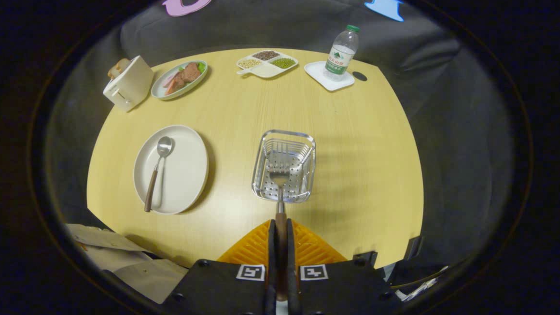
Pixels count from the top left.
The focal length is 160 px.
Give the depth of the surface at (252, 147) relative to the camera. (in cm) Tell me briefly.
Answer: It's roughly 32.9 centimetres from the lens.
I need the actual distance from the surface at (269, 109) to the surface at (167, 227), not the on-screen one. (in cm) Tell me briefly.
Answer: ~40.2 centimetres
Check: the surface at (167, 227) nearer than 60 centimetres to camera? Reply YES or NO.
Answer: YES
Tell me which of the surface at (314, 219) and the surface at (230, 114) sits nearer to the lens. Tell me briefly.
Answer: Should be the surface at (314, 219).
